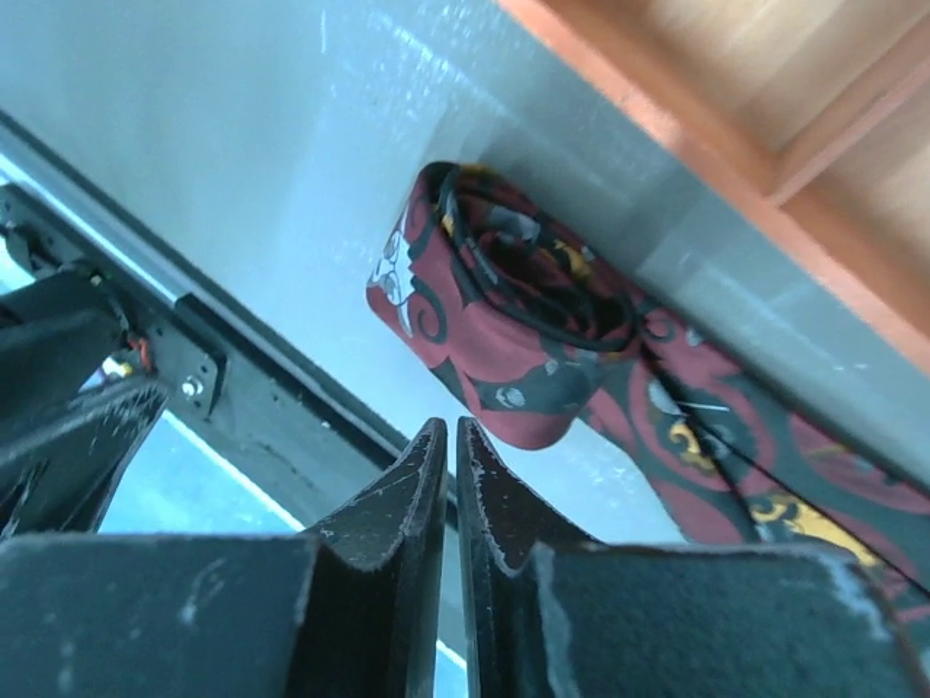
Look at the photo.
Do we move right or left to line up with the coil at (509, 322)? Right.
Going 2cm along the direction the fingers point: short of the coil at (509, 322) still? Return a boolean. True
